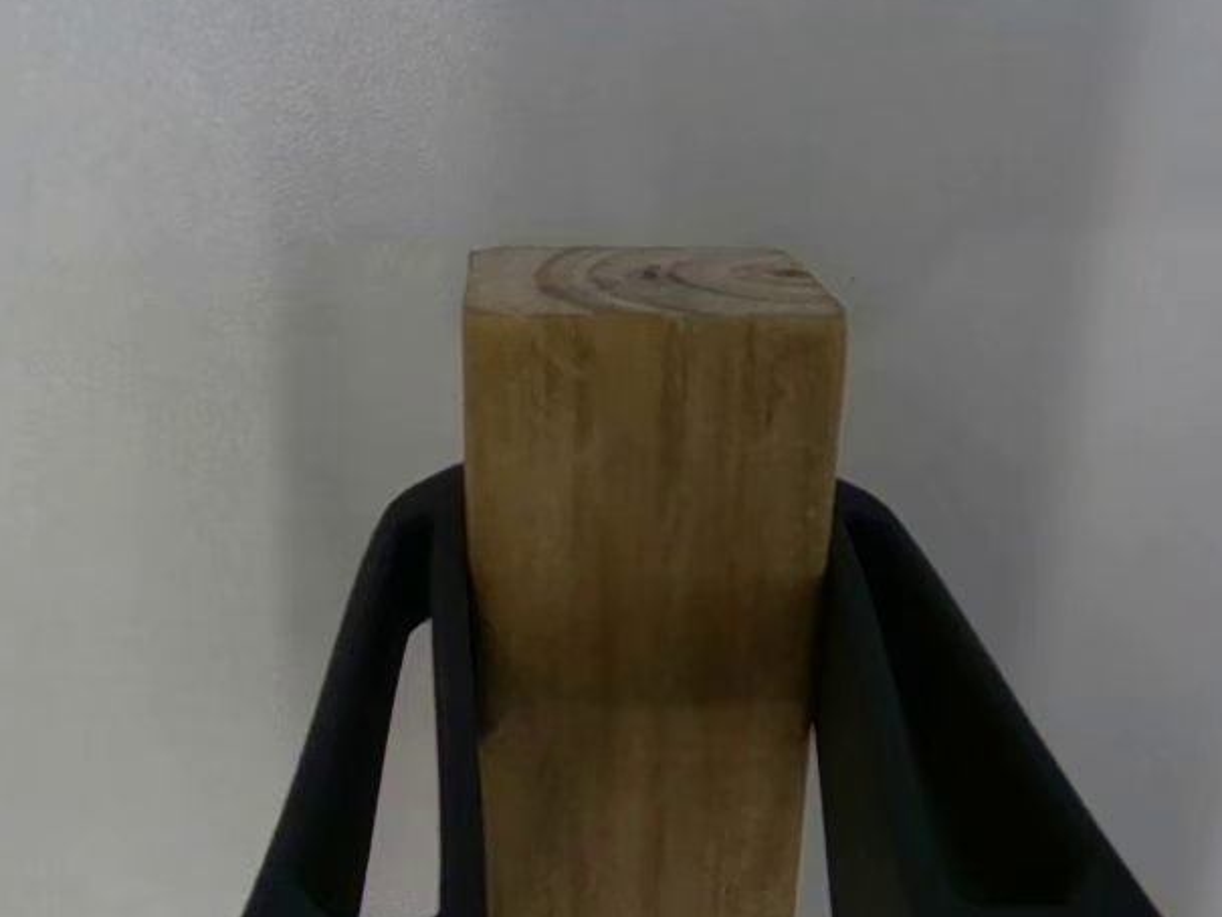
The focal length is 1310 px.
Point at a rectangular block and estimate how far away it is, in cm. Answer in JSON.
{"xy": [653, 352], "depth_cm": 9.8}
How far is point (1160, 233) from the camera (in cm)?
13.0
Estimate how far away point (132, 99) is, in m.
0.121
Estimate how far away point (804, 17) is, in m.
0.121
